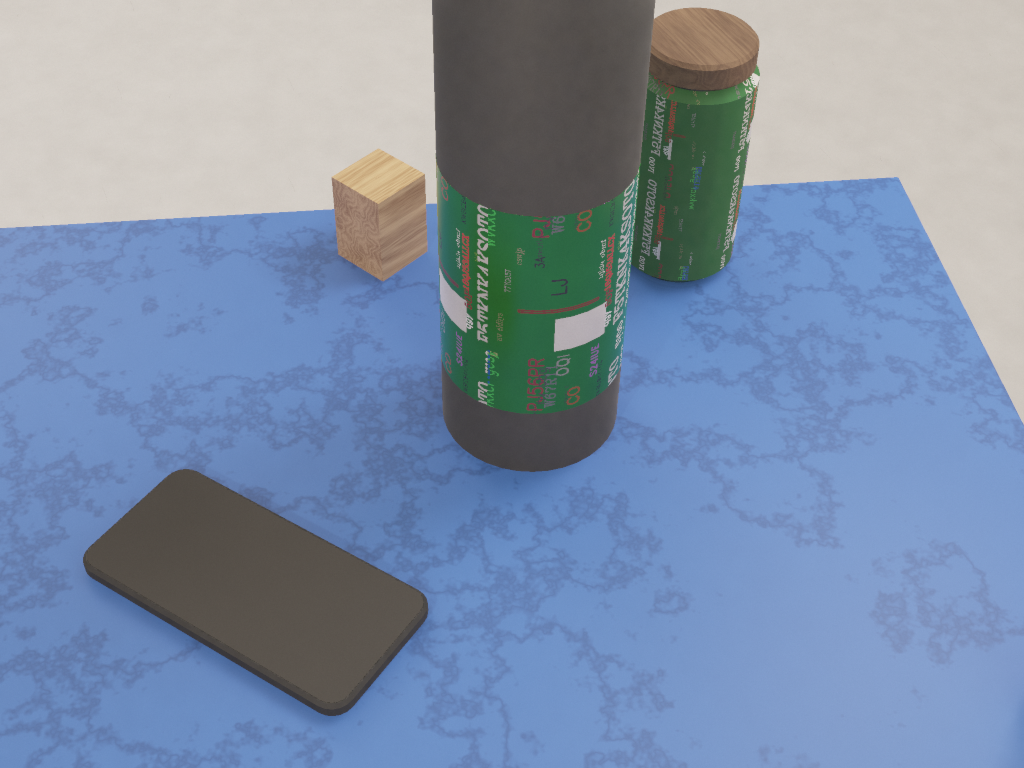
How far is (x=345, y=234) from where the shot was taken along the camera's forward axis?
802 millimetres

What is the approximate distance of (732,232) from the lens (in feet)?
2.603

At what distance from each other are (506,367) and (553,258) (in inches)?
2.66

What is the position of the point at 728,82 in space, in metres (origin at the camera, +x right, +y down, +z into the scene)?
(0.106, -0.148, 0.714)

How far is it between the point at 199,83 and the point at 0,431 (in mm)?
2000

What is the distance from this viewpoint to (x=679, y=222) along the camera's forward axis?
76.9 cm

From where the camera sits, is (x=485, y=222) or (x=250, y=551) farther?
(x=250, y=551)

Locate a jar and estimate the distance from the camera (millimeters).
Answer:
(694, 142), 733 millimeters

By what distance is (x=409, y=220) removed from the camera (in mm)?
793

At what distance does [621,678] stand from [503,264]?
18.3cm

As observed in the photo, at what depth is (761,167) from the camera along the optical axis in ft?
8.050

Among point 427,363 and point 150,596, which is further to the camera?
point 427,363

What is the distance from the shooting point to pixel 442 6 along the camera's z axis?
557 mm

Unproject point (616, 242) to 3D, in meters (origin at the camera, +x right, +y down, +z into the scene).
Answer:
(0.045, -0.061, 0.624)

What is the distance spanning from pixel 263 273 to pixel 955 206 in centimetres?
181.5

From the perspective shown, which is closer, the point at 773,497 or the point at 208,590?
the point at 208,590

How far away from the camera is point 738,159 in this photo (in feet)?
2.471

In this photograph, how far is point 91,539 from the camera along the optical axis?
66.9 centimetres
